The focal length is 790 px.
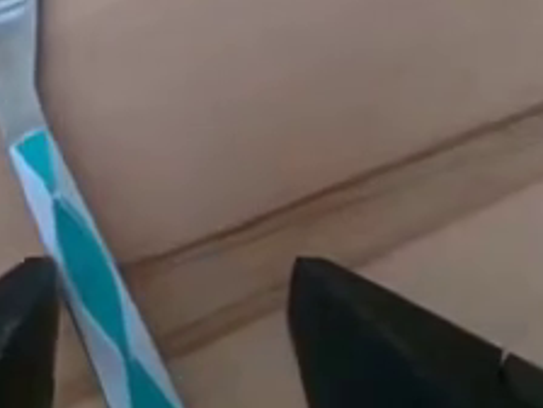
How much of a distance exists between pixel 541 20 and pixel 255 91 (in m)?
0.04

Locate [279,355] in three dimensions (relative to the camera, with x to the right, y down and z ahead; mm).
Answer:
(1, 20, 109)

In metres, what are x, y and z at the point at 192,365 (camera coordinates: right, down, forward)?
(-0.011, 0.022, 0.109)

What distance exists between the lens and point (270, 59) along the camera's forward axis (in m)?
0.11

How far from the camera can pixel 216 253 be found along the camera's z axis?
0.356 feet

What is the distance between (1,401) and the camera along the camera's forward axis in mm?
71

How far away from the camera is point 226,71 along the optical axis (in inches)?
4.20

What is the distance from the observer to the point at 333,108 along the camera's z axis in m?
0.11

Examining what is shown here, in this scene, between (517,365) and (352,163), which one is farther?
(352,163)

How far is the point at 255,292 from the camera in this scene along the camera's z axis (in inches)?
4.28

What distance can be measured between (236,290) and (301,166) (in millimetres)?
19

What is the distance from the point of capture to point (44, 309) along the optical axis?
0.09 meters

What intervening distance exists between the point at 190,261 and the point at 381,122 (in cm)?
3.1

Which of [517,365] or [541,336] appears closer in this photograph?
[517,365]

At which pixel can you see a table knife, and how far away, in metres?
[18, 83], 0.106 metres

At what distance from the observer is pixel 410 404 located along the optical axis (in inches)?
3.10

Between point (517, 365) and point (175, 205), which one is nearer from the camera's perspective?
point (517, 365)

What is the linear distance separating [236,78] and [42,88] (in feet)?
0.09
